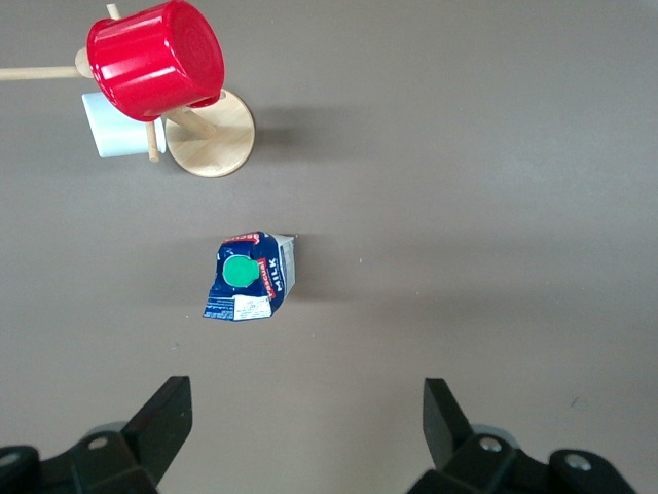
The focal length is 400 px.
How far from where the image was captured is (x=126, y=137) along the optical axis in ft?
1.350

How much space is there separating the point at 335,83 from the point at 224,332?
40.0cm

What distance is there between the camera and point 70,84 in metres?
0.560

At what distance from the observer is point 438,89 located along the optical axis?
56.2 centimetres

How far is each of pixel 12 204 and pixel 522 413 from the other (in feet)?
2.741

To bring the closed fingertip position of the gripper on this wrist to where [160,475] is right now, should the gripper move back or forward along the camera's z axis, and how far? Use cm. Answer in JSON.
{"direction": "back", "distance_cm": 3.7}

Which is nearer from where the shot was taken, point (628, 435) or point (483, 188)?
point (483, 188)

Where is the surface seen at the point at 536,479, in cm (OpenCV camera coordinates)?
(5.1, 5.7, 10.0)

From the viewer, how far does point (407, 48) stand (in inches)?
21.86

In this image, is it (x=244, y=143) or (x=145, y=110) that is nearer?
(x=145, y=110)

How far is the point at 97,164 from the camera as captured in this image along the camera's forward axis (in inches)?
22.60

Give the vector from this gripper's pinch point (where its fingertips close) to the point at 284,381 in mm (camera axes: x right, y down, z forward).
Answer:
(-64, 138, 451)

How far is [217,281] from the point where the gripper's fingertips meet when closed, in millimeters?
257

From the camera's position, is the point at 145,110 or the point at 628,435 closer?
the point at 145,110

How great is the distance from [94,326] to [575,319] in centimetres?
73.5

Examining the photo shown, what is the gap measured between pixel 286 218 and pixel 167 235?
17.9 centimetres

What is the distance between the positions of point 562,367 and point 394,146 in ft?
1.405

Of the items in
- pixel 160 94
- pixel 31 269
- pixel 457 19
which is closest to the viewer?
pixel 160 94

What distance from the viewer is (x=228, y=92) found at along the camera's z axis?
21.74 inches

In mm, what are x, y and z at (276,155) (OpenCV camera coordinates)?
(-81, -137, 574)

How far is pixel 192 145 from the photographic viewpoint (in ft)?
1.845

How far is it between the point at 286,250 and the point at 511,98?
385mm

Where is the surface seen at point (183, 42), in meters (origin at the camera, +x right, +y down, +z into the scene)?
(-0.103, -0.144, 0.272)

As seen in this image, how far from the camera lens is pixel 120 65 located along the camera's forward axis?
271mm

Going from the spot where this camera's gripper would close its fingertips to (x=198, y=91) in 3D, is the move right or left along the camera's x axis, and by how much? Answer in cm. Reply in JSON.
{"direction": "left", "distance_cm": 8.7}

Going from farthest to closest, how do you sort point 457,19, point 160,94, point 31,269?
point 31,269, point 457,19, point 160,94

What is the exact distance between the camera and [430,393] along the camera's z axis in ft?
0.459
